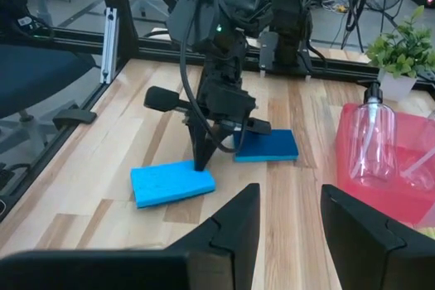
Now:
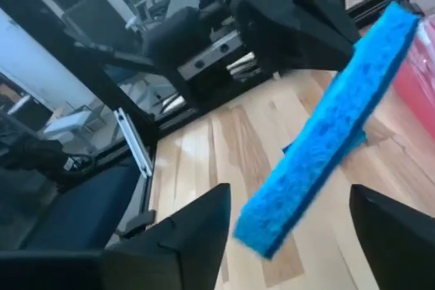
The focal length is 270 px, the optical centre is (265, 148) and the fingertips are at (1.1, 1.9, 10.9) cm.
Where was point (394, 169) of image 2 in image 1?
[301, 192]
